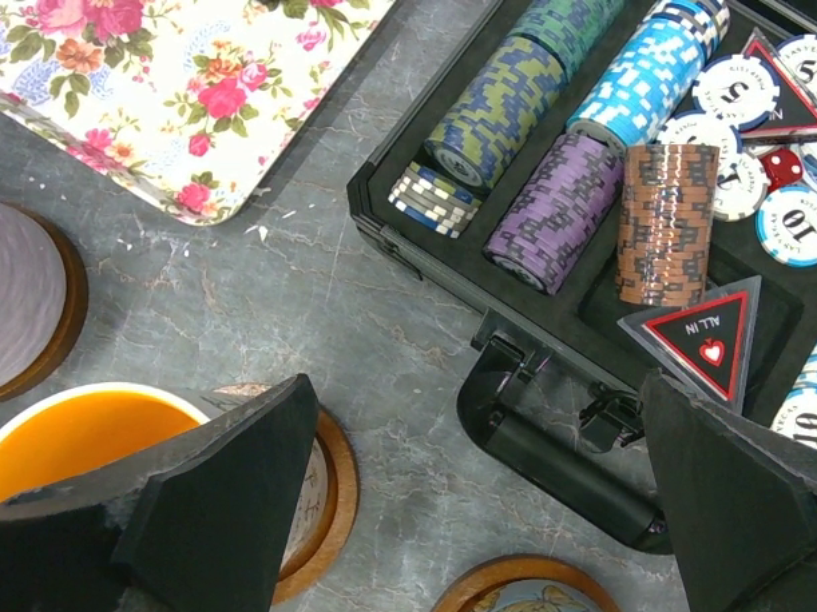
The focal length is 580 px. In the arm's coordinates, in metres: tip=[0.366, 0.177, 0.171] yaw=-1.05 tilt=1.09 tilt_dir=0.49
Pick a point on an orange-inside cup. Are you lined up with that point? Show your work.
Orange-inside cup: at (98, 421)
Spot straight below the gripper: (464, 414)
Offset right in the image ≈ -0.129 m
Offset up in the image ≈ -0.008 m
Image right, in the arm's axes = (cos(yaw), sin(yaw)) = (cos(-1.05), sin(-1.05)) = (0.498, -0.867)
Image up, in the arm's axes = (-sin(yaw), cos(yaw)) = (0.867, 0.498)
Move = offset right × image right + offset up × image up = -0.129 × (0.498, -0.867) + (-0.008) × (0.867, 0.498) = (-0.071, 0.108) m
Goal = tip + move = (0.366, 0.177) + (-0.071, 0.108) = (0.295, 0.285) m
Distance to move = √((-0.071)² + 0.108²) = 0.129 m
Lined up (within 0.02 m)? 0.129 ≥ 0.02, so no
